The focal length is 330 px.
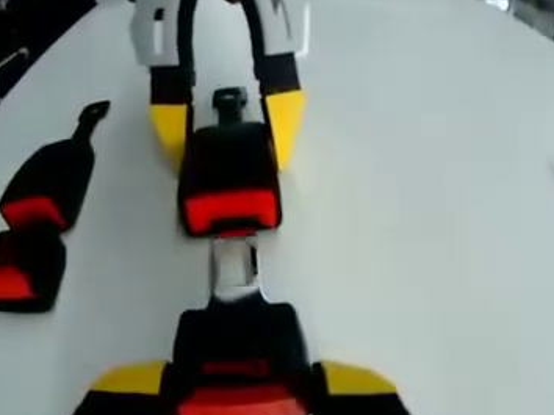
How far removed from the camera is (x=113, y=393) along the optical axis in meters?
0.074

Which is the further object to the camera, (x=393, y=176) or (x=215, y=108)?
(x=215, y=108)

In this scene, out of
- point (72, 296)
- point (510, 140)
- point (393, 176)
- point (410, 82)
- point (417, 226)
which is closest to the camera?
point (72, 296)

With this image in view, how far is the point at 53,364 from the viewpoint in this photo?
117mm

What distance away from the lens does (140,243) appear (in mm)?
166

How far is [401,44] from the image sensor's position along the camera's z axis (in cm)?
36.5

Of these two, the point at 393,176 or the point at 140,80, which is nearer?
the point at 393,176

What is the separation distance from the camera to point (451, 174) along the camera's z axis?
7.97 inches

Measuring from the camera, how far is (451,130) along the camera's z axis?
0.238m

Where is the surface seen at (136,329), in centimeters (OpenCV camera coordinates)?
(-6.3, 5.6, 13.4)

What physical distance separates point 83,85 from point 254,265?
313 mm

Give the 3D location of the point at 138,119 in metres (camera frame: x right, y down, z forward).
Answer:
(-0.112, -0.074, 0.249)

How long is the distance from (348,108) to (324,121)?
2.9 cm

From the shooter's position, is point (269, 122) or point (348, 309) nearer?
point (348, 309)

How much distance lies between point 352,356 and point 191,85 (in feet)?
0.535

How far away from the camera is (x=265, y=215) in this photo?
0.160 meters

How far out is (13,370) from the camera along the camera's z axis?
0.111 meters

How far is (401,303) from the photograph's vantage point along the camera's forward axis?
0.472 ft

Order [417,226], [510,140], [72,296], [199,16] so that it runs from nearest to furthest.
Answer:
[72,296], [417,226], [510,140], [199,16]

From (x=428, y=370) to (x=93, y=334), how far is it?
15.5cm

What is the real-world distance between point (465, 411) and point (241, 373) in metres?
0.102

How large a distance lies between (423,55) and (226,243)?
0.347 meters

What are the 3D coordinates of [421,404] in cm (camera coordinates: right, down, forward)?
(6.4, 8.1, 11.1)
